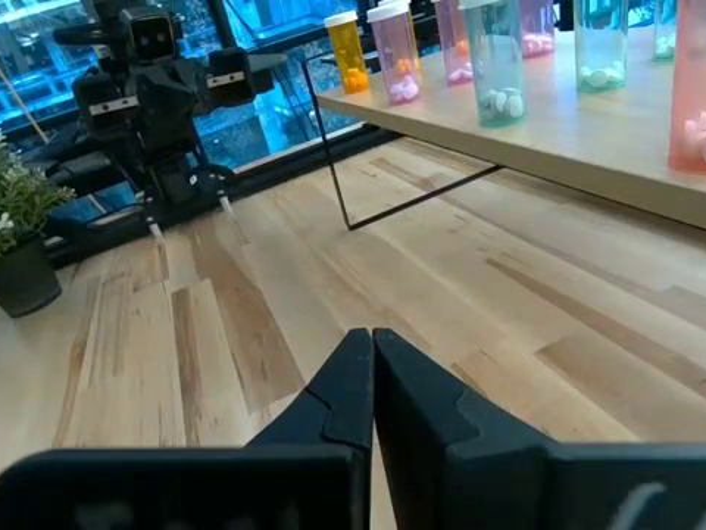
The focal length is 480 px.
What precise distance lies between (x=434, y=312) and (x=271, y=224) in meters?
0.294

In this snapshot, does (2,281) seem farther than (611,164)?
Yes

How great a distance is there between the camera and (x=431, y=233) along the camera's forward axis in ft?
1.558

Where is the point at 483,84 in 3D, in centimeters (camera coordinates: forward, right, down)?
(22.3, 6.0, -8.4)

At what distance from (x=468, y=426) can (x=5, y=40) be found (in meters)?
3.867

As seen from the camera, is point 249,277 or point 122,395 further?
point 249,277

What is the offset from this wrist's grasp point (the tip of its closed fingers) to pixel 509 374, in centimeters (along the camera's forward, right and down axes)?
(18.8, 9.1, 4.9)

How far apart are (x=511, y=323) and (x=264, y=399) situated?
180mm

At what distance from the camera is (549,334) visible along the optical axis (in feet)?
1.047

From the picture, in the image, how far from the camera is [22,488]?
0.112 feet

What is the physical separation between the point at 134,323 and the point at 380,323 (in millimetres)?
257

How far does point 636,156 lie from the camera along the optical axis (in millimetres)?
167

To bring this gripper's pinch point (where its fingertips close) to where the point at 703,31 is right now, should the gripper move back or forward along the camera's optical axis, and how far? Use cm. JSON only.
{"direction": "forward", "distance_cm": 2.4}

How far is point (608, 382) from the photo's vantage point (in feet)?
0.906

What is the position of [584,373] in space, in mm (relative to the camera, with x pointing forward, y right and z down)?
(286, 136, 64)

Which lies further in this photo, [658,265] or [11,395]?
[11,395]

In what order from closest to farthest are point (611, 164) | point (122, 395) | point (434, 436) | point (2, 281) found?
point (434, 436) → point (611, 164) → point (122, 395) → point (2, 281)

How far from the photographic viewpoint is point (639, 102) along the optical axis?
21.4 cm

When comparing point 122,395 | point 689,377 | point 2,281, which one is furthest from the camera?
point 2,281

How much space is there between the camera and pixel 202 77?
51.1 cm

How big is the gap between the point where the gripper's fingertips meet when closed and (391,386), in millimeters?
28

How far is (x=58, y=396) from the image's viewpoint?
388 mm

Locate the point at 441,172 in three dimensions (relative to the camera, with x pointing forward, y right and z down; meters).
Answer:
(0.596, 0.110, -0.114)

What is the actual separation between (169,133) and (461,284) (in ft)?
1.524

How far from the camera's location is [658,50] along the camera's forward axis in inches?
10.22

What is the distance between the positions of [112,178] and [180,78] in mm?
569

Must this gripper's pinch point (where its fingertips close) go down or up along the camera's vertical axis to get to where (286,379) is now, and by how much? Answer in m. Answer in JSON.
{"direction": "down", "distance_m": 0.063}
